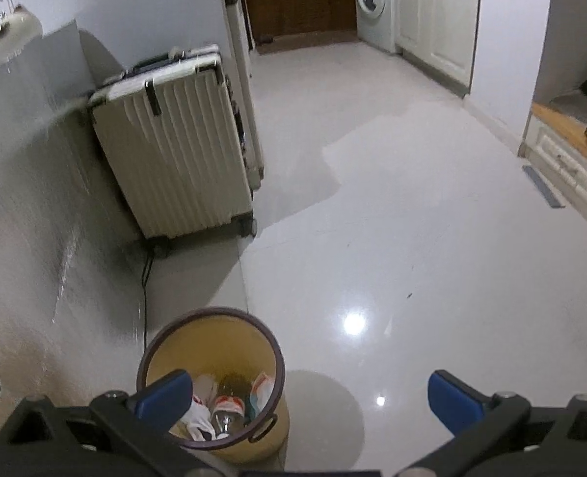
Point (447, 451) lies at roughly 2.3 in from the camera.
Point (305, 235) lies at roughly 43.4 in from the camera.
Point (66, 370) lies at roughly 18.9 in from the camera.
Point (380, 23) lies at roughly 87.3 in from the camera.
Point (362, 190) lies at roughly 48.1 in from the camera.
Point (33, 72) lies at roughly 20.8 in from the camera.
